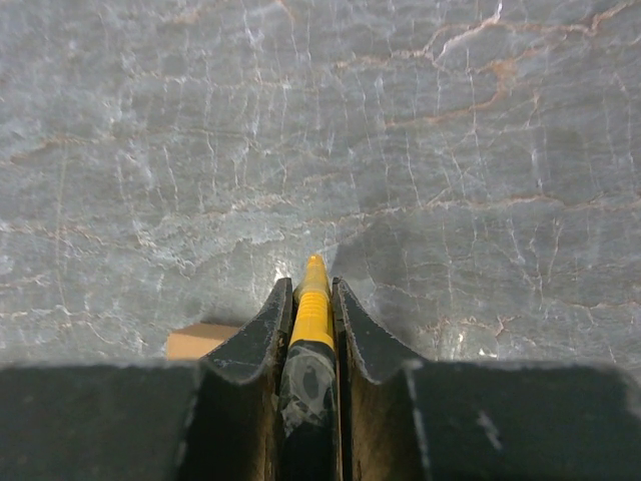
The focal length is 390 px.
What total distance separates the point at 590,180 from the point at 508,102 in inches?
2.29

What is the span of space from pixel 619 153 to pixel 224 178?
214mm

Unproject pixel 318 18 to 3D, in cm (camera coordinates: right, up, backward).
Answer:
(0.0, 13.0, -22.8)

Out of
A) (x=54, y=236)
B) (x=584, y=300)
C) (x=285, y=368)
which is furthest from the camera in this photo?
(x=54, y=236)

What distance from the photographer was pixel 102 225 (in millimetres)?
255

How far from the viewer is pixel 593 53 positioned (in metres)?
0.200

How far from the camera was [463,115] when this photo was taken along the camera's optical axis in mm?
212

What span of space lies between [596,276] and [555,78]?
0.105m

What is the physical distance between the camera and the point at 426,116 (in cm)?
21.5

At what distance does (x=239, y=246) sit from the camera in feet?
0.773

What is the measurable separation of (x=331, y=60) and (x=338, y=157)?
0.057 meters

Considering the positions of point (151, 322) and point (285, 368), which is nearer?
point (285, 368)

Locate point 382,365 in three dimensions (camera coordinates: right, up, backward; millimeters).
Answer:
(12, -23, -74)

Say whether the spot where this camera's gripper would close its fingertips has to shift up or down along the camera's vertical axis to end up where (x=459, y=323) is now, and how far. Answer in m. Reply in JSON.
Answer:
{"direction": "down", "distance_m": 0.026}

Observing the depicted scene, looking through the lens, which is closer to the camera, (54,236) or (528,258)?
(528,258)

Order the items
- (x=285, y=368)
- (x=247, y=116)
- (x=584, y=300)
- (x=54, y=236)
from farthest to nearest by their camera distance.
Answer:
(x=54, y=236), (x=247, y=116), (x=584, y=300), (x=285, y=368)

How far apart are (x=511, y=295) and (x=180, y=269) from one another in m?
0.192

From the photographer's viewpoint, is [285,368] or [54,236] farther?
[54,236]

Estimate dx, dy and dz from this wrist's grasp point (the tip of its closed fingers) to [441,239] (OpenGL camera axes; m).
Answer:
(0.069, 0.019, -0.064)

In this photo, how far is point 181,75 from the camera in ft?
0.804

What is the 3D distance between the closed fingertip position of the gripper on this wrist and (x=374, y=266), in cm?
7.8

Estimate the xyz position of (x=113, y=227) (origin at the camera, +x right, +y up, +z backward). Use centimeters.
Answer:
(-13.3, 0.9, -25.3)

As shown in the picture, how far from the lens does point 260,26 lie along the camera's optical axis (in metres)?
0.235

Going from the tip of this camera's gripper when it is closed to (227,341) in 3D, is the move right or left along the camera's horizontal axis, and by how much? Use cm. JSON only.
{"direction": "left", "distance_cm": 1.9}

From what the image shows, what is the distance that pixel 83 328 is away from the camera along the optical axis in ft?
0.842

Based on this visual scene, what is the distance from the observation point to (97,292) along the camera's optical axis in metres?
0.255

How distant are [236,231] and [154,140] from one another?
0.081 meters
